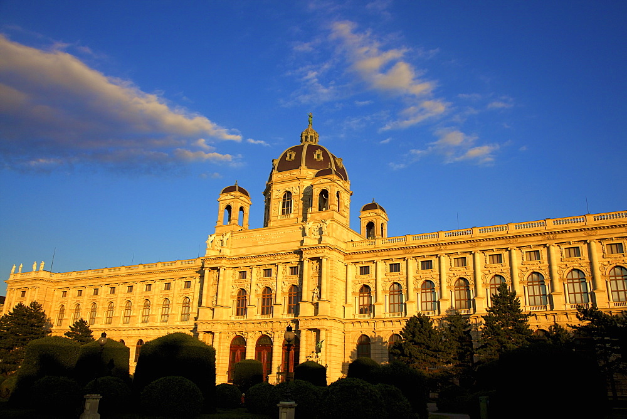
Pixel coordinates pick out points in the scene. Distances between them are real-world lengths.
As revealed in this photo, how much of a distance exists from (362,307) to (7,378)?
29987mm

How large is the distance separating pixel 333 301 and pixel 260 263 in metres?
9.72

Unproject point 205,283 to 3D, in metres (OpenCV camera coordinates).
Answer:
(-11.51, 7.95, 58.78)

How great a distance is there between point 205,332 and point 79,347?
73.7 feet

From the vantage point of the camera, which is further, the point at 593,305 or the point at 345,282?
the point at 345,282

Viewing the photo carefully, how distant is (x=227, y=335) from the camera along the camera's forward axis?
56500 millimetres

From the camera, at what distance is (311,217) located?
56375mm

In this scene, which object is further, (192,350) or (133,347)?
(133,347)

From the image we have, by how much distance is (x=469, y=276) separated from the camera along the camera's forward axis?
48.6 meters

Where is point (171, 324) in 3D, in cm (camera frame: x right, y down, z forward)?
(-1626, 1318, 6288)

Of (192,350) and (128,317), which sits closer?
(192,350)

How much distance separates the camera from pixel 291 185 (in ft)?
209

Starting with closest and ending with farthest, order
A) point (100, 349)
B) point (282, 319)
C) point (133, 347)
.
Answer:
point (100, 349)
point (282, 319)
point (133, 347)

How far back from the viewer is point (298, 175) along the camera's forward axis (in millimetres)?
63969

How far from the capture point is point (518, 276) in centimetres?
4666

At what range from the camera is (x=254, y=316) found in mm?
55969

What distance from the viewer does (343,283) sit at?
5438cm

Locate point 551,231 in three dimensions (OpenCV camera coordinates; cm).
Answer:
(1999, 187, 4612)

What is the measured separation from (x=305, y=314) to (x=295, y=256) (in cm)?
646

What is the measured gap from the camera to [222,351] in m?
56.1

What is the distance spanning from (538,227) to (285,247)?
79.6ft

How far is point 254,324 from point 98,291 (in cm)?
2668

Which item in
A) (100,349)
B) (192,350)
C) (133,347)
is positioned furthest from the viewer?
(133,347)
